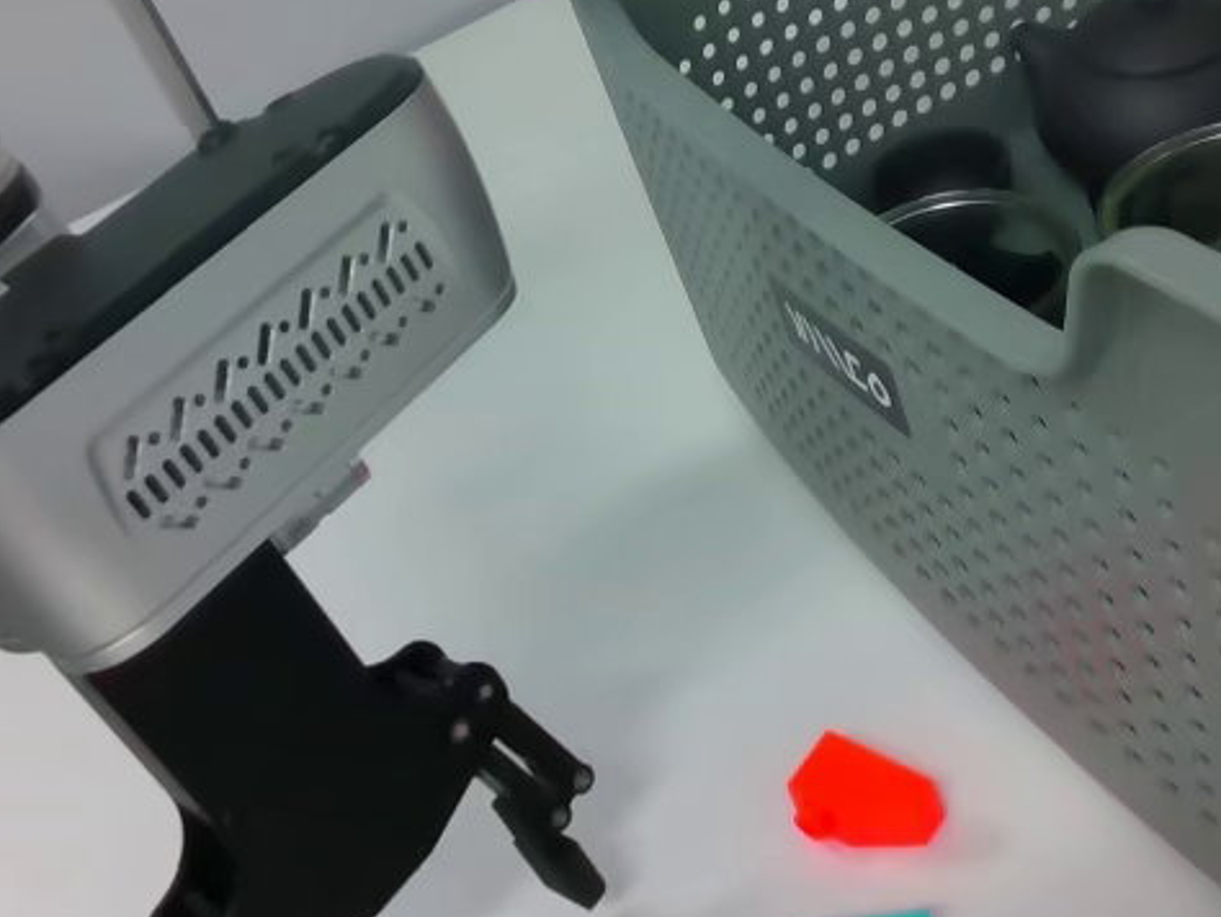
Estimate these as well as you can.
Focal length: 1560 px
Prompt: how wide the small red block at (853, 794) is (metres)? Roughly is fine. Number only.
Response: 0.02

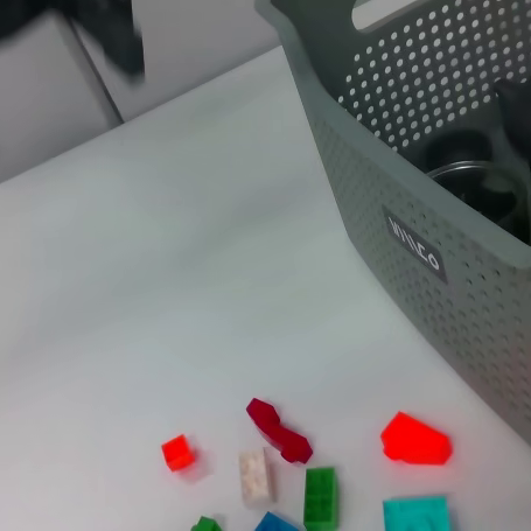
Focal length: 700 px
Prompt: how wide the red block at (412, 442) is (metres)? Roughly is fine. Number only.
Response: 0.02

